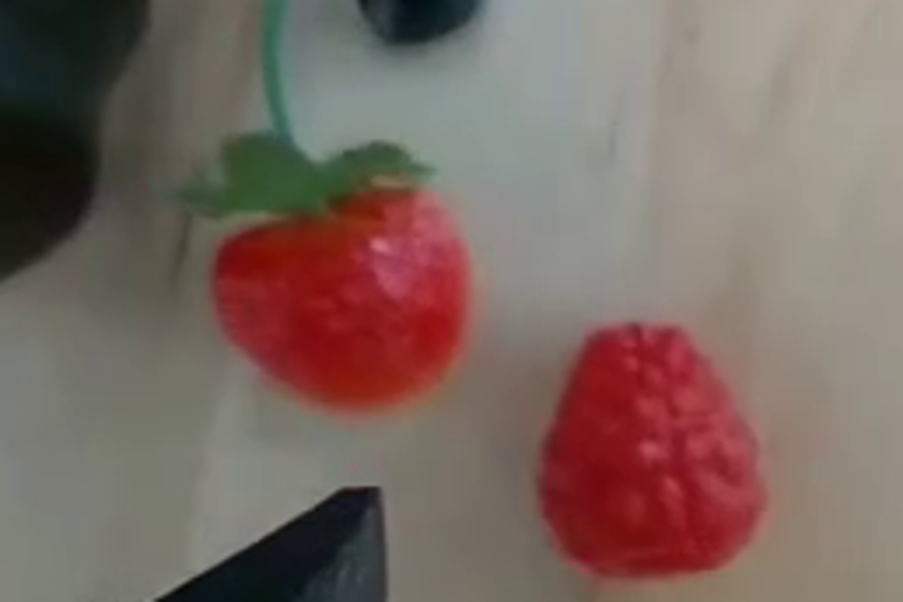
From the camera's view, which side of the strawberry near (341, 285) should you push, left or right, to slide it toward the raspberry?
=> Left
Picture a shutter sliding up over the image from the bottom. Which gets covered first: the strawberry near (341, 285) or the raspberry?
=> The raspberry
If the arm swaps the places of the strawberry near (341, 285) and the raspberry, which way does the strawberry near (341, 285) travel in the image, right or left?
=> Right
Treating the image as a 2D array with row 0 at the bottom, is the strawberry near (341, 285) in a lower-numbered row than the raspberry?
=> No
